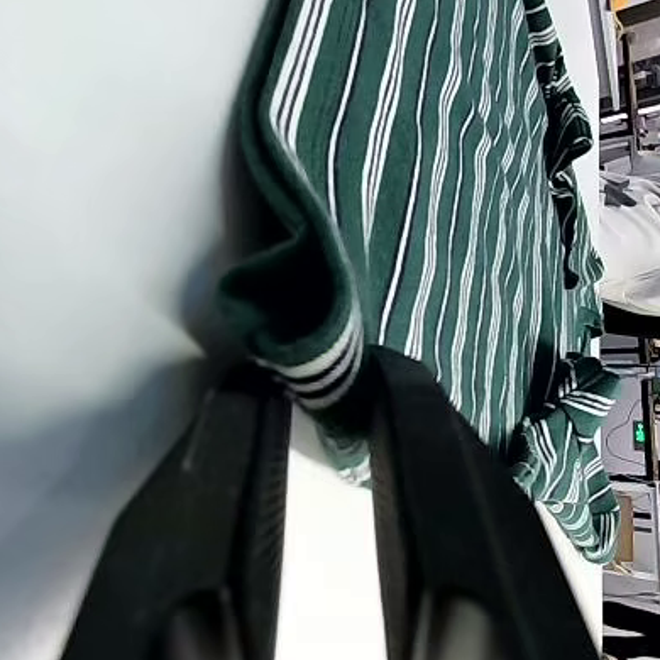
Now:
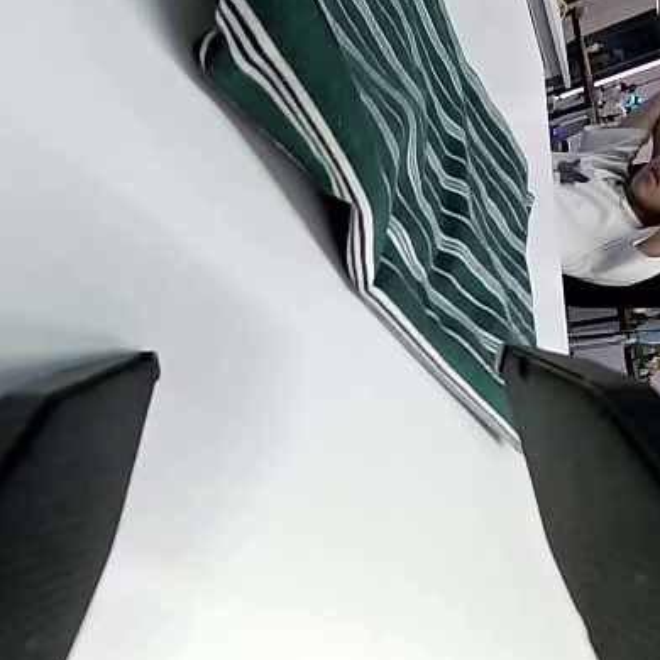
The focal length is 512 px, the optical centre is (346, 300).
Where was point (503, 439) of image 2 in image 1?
hidden
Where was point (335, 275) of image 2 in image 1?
moved
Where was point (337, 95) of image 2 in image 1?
moved
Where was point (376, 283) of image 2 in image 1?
moved
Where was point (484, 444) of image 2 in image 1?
hidden
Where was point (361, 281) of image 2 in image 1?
moved
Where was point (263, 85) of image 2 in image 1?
moved
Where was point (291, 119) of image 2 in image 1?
moved
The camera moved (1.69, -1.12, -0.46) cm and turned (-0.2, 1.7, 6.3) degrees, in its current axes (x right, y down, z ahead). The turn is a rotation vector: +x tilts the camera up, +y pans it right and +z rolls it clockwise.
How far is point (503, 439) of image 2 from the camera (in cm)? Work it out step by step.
Same point in image 1: hidden, so can't triangulate
Depth ~ 27.9 cm
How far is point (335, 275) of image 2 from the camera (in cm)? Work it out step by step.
Same point in image 1: it moved, so can't triangulate
Depth ~ 16.7 cm
